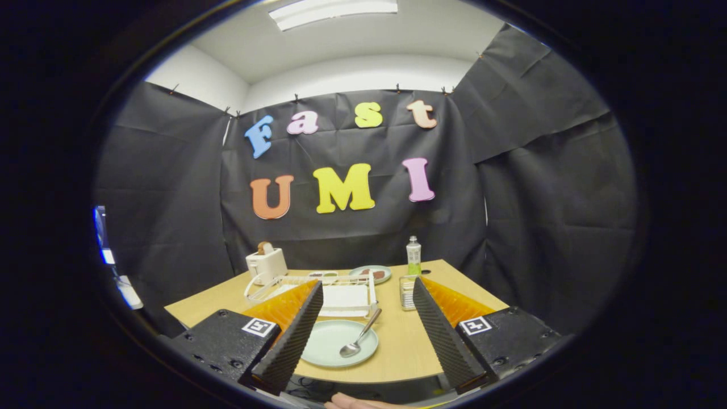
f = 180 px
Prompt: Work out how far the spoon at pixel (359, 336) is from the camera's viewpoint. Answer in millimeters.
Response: 327 mm

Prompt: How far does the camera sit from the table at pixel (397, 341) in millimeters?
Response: 305 mm

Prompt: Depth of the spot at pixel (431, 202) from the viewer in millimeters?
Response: 1047 mm

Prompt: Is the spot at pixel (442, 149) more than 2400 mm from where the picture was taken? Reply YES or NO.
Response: NO

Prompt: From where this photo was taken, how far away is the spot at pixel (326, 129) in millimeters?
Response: 1065 mm

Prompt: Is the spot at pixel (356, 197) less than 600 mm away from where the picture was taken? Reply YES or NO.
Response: NO

